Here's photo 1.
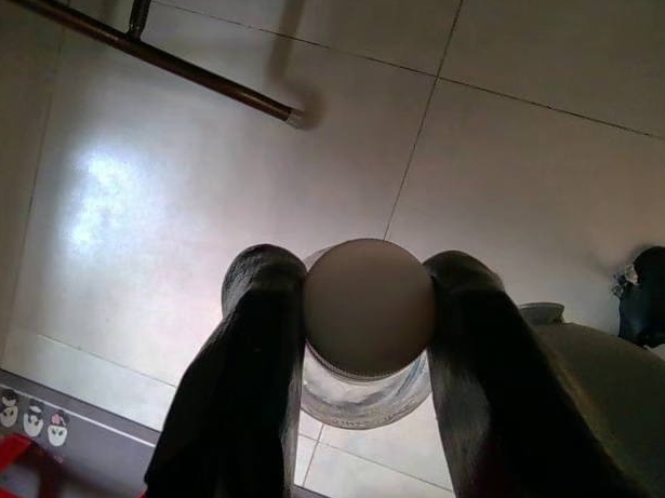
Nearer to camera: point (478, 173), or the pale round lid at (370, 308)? the pale round lid at (370, 308)
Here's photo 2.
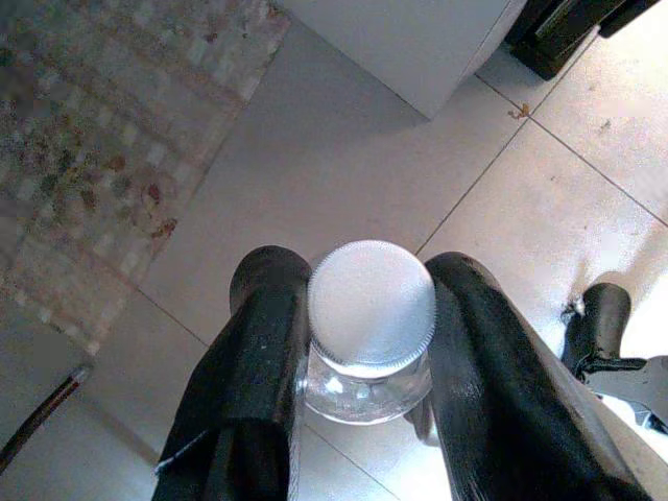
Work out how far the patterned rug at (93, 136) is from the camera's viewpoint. Roughly 28.0 inches from the viewpoint.
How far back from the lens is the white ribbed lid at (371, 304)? I'd say 3.5 inches.
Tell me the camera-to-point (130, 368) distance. Approximately 29.3 inches.
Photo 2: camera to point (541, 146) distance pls Close to 25.1 inches.
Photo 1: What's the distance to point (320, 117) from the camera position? I'd estimate 26.5 inches.
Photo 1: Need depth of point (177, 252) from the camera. Maybe 29.6 inches.
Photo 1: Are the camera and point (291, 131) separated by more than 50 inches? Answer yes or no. no
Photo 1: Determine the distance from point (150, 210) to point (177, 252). That's roughly 3.4 inches.
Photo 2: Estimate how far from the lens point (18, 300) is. Roughly 29.6 inches from the viewpoint.
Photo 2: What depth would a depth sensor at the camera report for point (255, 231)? I'd say 27.4 inches.
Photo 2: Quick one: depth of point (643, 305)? I'd estimate 25.4 inches.
